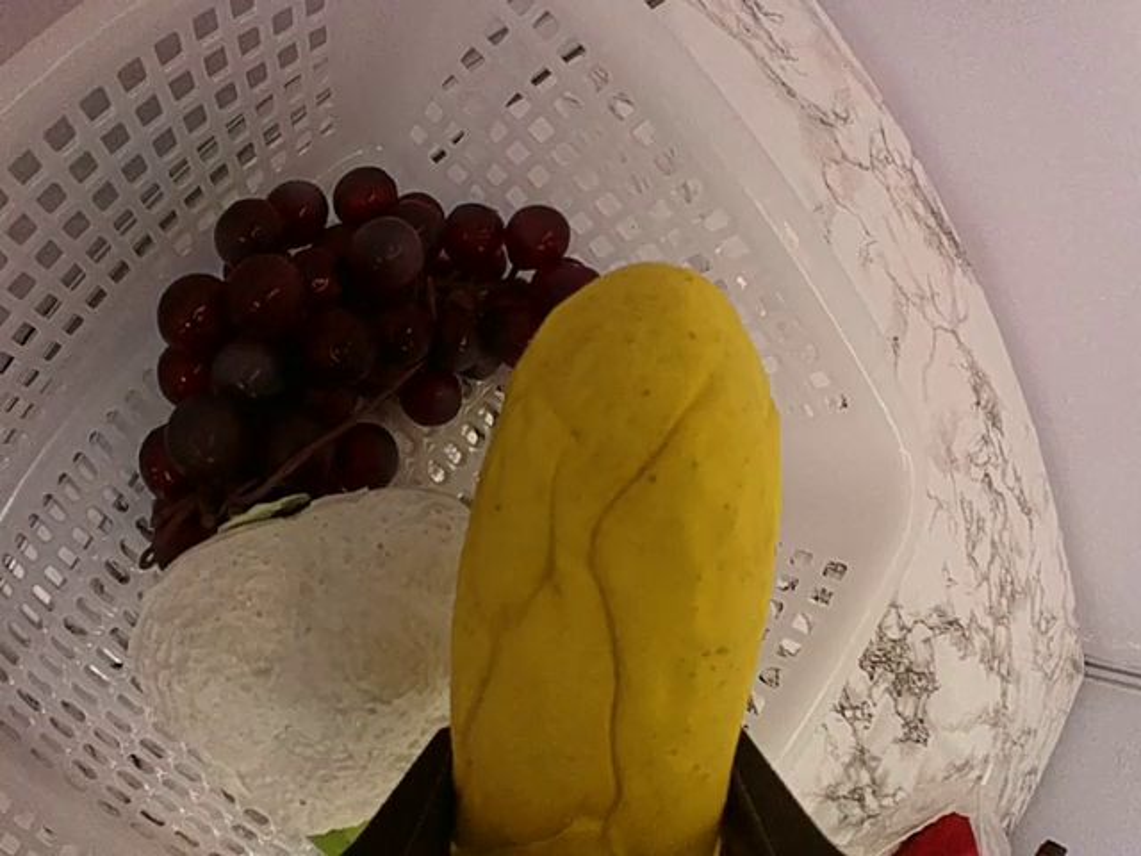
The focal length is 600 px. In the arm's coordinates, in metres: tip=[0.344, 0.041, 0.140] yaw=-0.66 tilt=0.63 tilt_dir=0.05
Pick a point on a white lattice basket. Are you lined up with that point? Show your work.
White lattice basket: at (589, 107)
Going straight down, the gripper lands at: (410, 576)
Error right in the image ≈ 0.032 m
Error up in the image ≈ 0.143 m
Image right, in the arm's axes = (cos(yaw), sin(yaw)) = (cos(-0.66), sin(-0.66)) = (0.790, -0.613)
Image up, in the arm's axes = (-sin(yaw), cos(yaw)) = (0.613, 0.790)
Move = error right × image right + error up × image up = 0.032 × (0.790, -0.613) + 0.143 × (0.613, 0.790) = (0.113, 0.093) m
Goal = tip + move = (0.344, 0.041) + (0.113, 0.093) = (0.457, 0.134) m
Length of the move = √(0.113² + 0.093²) = 0.146 m
Lined up (within 0.02 m)? 0.146 ≥ 0.02, so no
